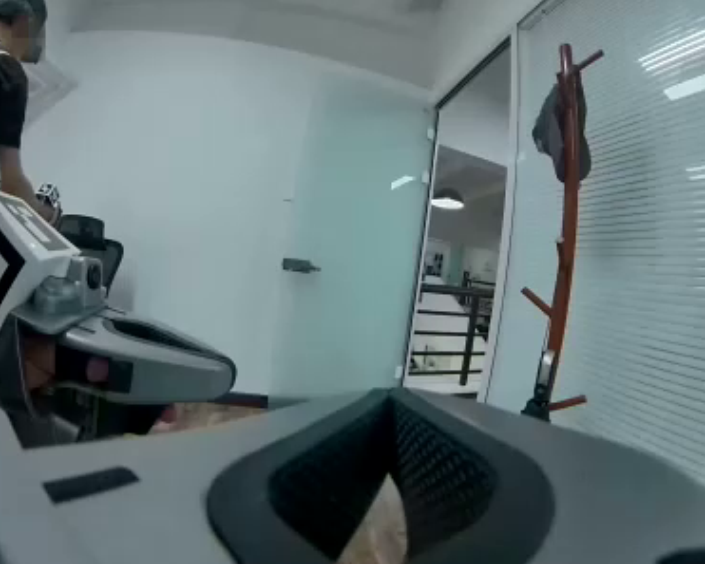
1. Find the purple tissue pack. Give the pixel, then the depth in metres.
Not in this picture
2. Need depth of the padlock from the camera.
Not in view
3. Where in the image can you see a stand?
(x=569, y=228)
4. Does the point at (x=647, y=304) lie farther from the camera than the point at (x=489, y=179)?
No
